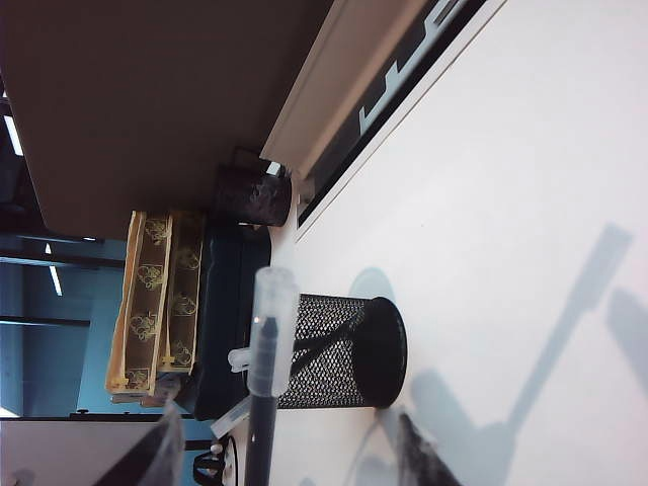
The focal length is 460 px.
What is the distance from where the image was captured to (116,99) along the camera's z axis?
1.758 feet

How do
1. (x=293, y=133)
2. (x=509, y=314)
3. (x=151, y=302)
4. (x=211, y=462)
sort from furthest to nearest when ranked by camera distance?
1. (x=211, y=462)
2. (x=151, y=302)
3. (x=293, y=133)
4. (x=509, y=314)

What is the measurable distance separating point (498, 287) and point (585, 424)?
7.8 centimetres

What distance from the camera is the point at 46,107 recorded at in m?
0.54

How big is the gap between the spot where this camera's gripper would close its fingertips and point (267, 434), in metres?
0.04

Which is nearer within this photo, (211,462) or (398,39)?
(398,39)

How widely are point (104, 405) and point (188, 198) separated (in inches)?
93.78

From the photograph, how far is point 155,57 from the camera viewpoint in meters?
0.48

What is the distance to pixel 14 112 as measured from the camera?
54.9 centimetres

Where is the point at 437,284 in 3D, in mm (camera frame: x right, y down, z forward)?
(70, 28, 298)

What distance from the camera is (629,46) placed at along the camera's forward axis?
0.19 metres

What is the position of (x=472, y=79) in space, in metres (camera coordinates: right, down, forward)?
(0.090, -0.103, 0.293)

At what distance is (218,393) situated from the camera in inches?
24.33

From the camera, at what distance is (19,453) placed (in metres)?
2.11

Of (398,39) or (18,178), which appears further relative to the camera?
(18,178)

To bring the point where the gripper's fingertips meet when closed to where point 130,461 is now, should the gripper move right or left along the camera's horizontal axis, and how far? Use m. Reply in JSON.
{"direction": "left", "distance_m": 0.026}

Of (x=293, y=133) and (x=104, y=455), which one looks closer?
(x=293, y=133)

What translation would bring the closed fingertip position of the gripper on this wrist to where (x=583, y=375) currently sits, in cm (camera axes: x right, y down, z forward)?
(11.6, 1.9, 10.0)

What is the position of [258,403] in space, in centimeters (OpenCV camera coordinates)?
(-2.0, 4.5, 12.7)

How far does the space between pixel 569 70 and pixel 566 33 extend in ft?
0.07

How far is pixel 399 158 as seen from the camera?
1.205 feet

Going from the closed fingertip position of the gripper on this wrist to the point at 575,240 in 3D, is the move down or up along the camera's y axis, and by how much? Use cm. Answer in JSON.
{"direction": "up", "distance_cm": 3.8}

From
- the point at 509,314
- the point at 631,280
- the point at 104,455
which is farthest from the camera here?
the point at 104,455

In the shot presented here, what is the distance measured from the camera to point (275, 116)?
576 mm

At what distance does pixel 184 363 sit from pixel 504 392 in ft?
1.72

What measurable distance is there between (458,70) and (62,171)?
1.943 ft

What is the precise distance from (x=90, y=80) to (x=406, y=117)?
1.184 feet
